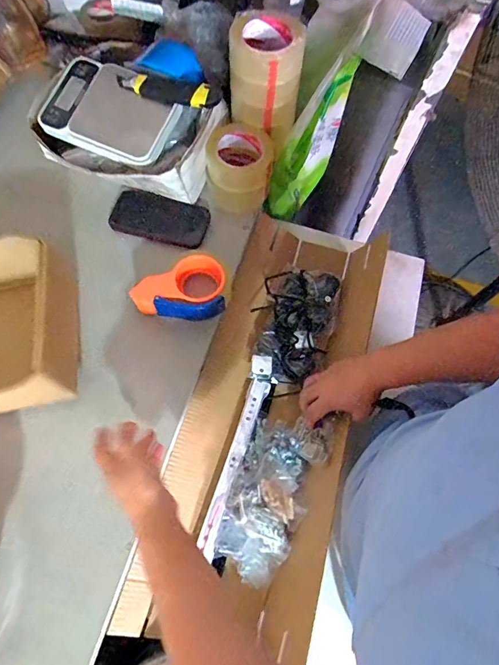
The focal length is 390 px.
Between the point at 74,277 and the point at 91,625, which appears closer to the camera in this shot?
the point at 91,625

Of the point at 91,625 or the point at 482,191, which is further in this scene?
the point at 482,191

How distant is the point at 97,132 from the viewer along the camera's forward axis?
2.073ft

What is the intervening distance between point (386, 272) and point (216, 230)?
0.348m

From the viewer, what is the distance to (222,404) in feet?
2.142

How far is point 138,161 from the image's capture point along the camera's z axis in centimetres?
62.4

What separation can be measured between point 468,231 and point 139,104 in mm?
855

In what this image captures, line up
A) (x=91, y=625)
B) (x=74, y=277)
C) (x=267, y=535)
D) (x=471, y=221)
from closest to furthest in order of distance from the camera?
(x=91, y=625) < (x=267, y=535) < (x=74, y=277) < (x=471, y=221)

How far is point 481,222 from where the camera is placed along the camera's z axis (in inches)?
37.34

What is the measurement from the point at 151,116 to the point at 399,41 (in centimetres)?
39.1

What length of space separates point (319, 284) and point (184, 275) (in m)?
0.252

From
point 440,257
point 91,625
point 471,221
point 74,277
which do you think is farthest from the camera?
point 440,257

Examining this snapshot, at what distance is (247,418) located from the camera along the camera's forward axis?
0.635 metres

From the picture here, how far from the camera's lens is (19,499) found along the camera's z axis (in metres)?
0.549

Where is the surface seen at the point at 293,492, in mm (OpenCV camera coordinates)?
(67, 240, 603)

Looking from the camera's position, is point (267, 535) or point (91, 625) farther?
point (267, 535)

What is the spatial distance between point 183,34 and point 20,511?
0.907 meters

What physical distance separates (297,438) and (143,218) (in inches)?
18.05

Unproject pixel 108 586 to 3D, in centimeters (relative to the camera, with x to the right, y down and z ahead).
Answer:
(-17.3, 31.2, 50.6)

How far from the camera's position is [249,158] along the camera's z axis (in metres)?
0.692

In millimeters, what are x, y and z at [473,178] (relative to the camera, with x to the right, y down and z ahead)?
(483, -332, 823)

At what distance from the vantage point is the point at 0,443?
0.589 metres

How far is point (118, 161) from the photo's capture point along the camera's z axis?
2.094 ft
